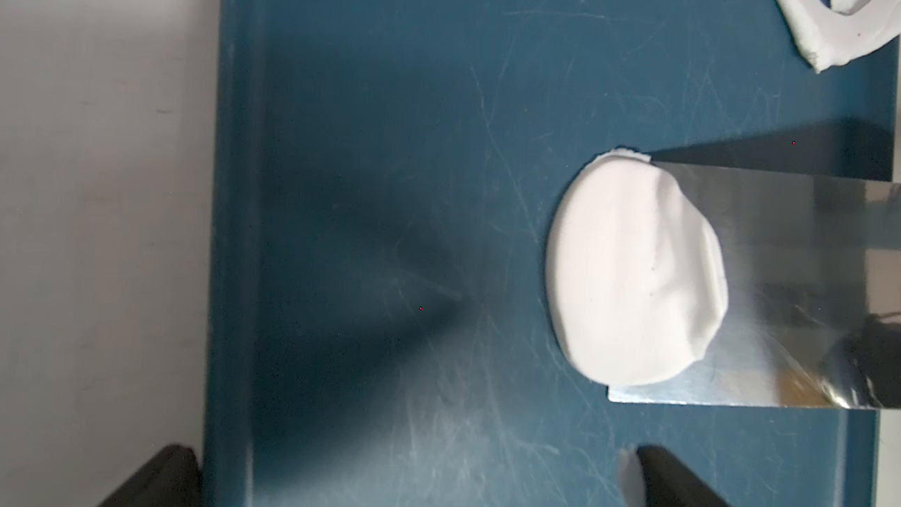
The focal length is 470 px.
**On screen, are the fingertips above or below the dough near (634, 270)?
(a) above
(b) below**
(b)

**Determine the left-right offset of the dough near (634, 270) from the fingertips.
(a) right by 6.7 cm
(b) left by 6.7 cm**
(a)

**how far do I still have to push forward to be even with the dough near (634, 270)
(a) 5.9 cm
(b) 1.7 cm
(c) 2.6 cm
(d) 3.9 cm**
(a)

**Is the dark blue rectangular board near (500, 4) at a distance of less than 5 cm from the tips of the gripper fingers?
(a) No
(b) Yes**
(a)

